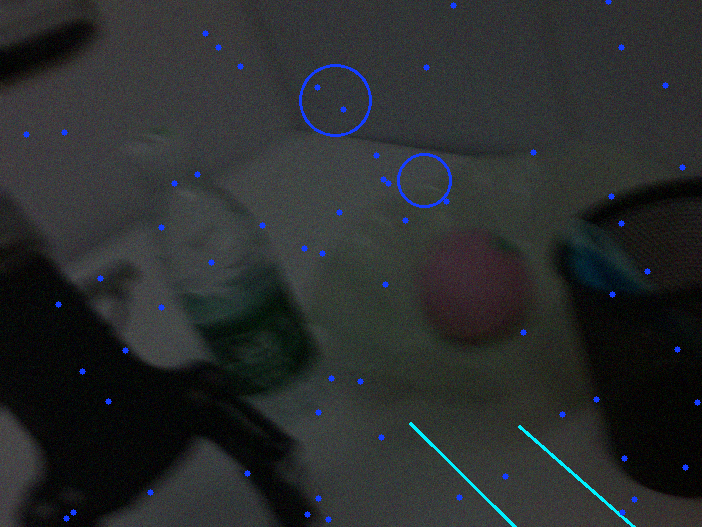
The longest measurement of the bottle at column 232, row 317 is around 17.7cm.
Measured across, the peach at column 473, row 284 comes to 6.4cm.
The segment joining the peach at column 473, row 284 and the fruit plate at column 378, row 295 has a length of 8.2cm.
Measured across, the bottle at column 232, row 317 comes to 5.8cm.
